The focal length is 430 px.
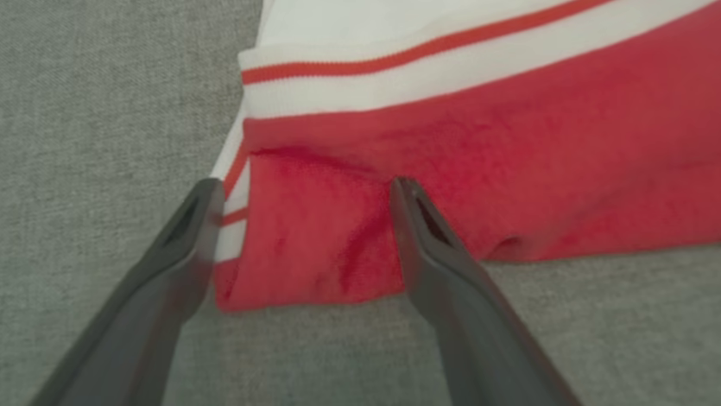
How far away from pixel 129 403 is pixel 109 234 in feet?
0.186

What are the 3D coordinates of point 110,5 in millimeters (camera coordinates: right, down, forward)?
(-80, -64, 120)

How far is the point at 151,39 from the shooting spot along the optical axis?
116 millimetres

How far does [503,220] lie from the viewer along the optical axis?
0.098 m

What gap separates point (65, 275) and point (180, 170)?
4.0cm

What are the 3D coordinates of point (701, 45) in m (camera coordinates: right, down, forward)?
(0.080, -0.037, 0.106)

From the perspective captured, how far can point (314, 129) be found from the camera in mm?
100

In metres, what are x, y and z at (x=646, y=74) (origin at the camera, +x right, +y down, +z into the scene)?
(0.066, -0.030, 0.105)

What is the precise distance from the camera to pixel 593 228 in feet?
0.330

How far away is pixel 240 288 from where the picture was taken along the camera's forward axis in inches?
3.78

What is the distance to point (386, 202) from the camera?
0.341ft

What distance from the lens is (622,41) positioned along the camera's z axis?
0.352ft

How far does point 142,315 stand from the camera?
0.219ft

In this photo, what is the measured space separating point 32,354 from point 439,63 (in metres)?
0.126

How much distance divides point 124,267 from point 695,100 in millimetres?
140

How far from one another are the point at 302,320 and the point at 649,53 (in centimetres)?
10.3

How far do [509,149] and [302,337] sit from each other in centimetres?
6.4

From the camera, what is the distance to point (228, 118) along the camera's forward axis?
109 millimetres
